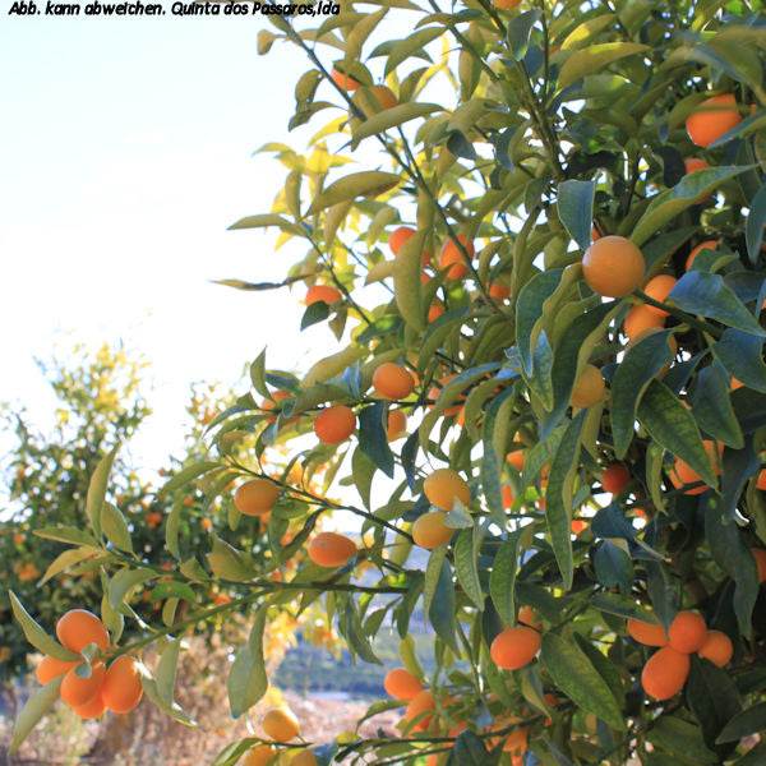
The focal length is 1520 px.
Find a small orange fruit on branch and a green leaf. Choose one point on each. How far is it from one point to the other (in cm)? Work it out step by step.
Small orange fruit on branch: pixel (331, 549), depth ≈ 101.2 cm
Green leaf: pixel (563, 497), depth ≈ 74.1 cm
Gap across the image ≈ 13.4 cm
Depth gap = 101.2 - 74.1 = 27.1 cm
Total distance = √(gap across the image² + depth gap²) = √(13.4² + 27.1²) = 30.2 cm
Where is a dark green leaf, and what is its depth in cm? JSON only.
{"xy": [635, 384], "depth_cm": 71.9}
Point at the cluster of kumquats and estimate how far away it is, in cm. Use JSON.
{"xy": [93, 673], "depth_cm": 90.6}
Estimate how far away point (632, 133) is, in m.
0.995
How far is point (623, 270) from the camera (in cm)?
70.3
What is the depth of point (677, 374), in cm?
77.6
